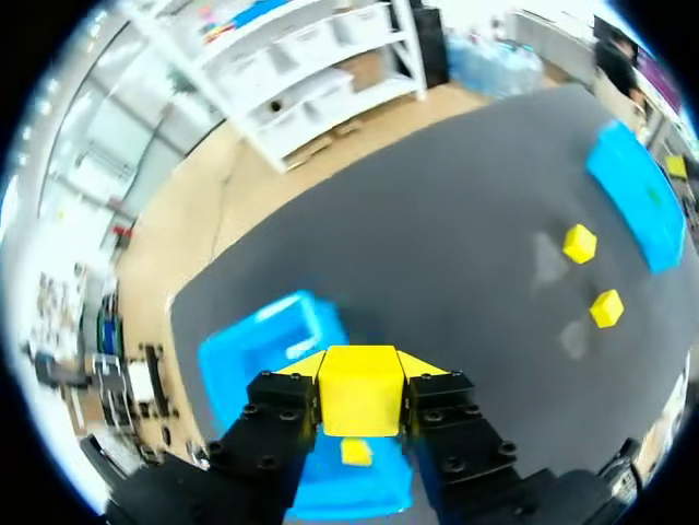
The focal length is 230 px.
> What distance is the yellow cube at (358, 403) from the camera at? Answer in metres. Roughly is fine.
Maybe 0.08 m.
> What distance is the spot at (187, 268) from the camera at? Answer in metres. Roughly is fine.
It's roughly 1.36 m from the lens.
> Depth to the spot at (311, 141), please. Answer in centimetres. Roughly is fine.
Close to 132 cm.
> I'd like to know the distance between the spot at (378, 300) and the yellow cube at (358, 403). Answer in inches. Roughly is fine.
That's roughly 6 in.
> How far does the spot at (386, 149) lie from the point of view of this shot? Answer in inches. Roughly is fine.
Estimated at 12 in.
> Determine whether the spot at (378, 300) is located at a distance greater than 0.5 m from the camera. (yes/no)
No
